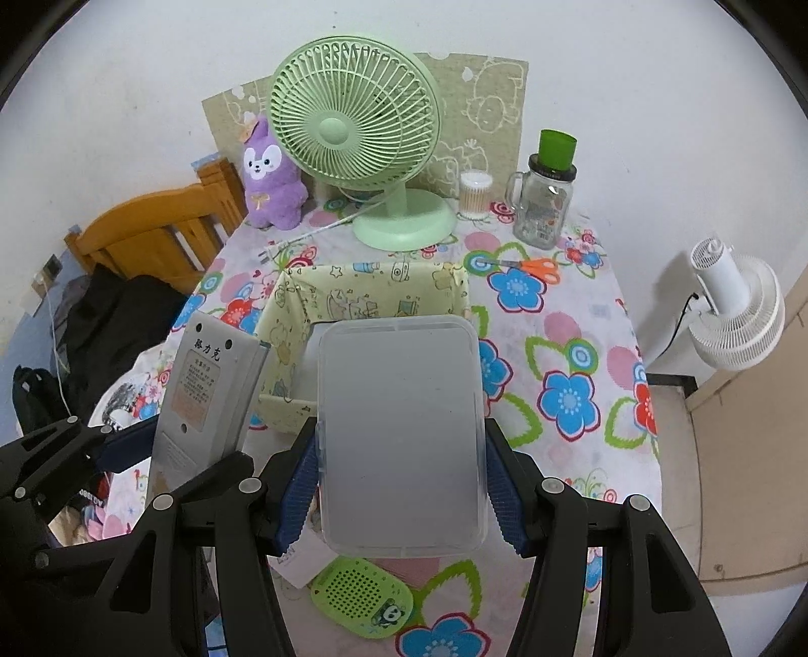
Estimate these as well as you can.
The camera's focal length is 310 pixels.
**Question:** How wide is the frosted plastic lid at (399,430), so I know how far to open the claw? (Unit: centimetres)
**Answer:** 5.6 cm.

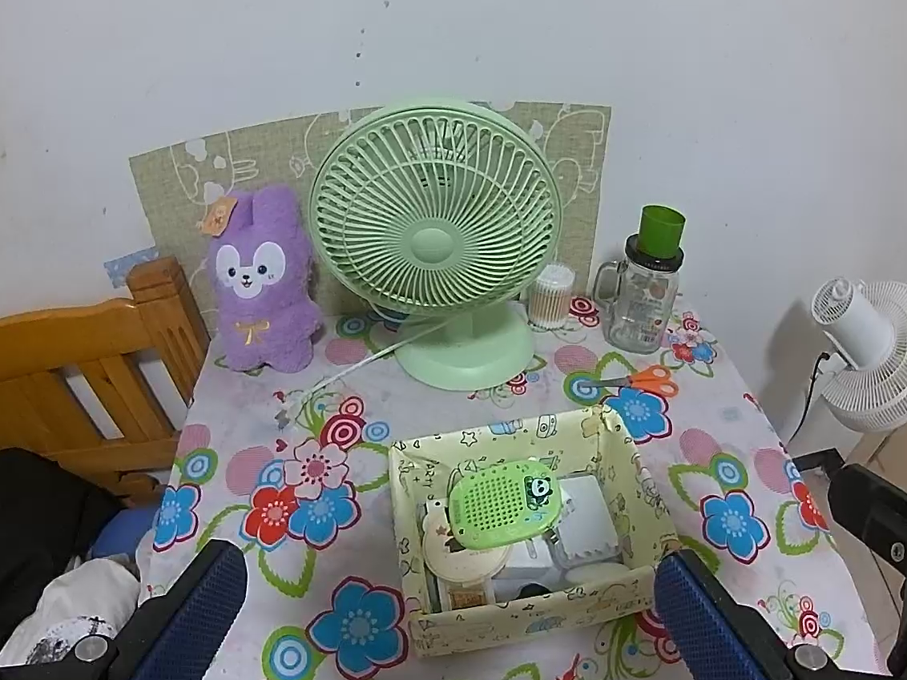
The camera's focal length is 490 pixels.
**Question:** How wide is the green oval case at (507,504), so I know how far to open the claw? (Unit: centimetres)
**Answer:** 9.4 cm.

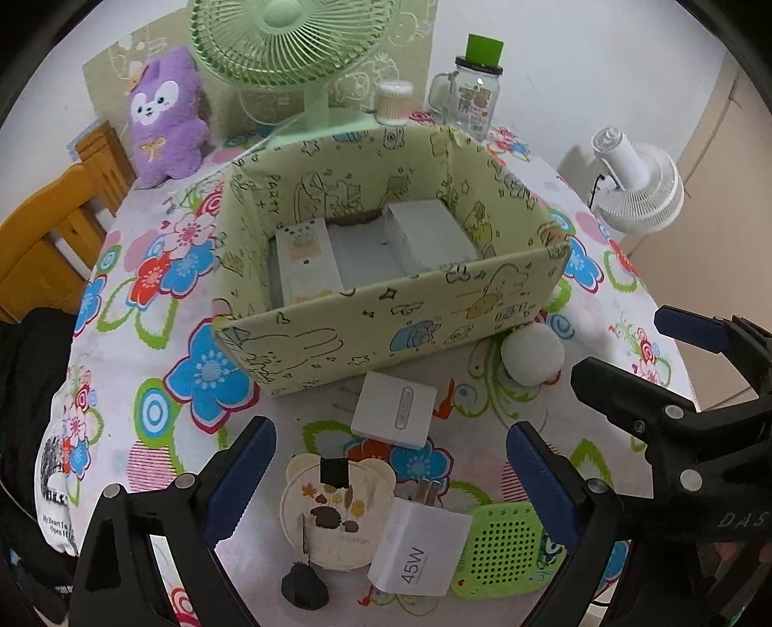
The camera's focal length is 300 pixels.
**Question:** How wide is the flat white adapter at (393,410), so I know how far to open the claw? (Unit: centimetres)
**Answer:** 4.5 cm.

